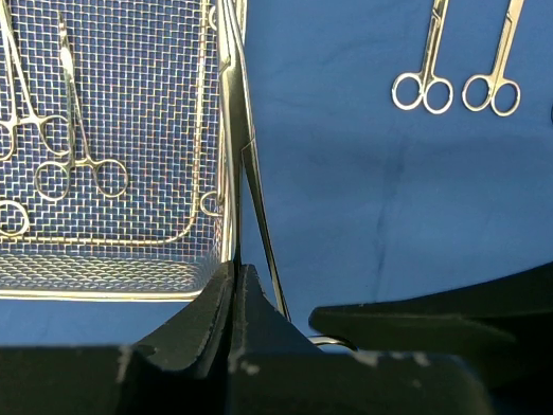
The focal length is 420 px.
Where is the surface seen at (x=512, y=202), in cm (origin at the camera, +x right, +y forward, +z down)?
(20.7, 37.5, -0.4)

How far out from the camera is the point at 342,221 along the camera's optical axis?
1.145ft

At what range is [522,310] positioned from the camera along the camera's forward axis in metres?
0.123

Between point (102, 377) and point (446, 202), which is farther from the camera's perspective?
point (446, 202)

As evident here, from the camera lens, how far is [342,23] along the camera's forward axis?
12.45 inches

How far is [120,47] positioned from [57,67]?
45 millimetres

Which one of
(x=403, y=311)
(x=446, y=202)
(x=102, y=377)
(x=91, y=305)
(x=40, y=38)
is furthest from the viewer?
(x=446, y=202)

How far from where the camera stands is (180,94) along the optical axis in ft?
0.991

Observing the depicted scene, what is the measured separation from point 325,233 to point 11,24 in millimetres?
272

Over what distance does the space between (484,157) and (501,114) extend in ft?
0.118

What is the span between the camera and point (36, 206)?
0.299m

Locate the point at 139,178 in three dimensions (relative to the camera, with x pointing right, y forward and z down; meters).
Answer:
(-0.103, 0.307, -0.022)

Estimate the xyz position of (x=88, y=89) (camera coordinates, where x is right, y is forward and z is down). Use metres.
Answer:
(-0.132, 0.289, -0.083)

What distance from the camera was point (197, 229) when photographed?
0.325 meters

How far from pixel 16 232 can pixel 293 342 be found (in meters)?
0.296

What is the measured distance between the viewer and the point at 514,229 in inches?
15.01

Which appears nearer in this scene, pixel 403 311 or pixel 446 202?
pixel 403 311

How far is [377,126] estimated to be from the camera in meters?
0.338

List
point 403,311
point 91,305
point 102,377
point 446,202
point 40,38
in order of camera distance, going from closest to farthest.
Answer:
point 102,377 → point 403,311 → point 40,38 → point 91,305 → point 446,202

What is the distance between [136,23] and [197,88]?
2.34 inches

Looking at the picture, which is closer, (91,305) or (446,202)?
(91,305)

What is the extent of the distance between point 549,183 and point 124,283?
365mm

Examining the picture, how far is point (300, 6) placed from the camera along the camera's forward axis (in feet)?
1.010
